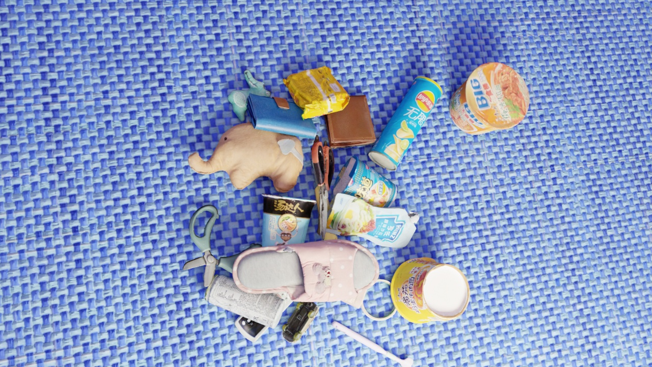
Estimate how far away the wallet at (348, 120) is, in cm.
101.3
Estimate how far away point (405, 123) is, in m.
0.993
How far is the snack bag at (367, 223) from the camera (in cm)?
96.8
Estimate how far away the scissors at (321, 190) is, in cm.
93.6
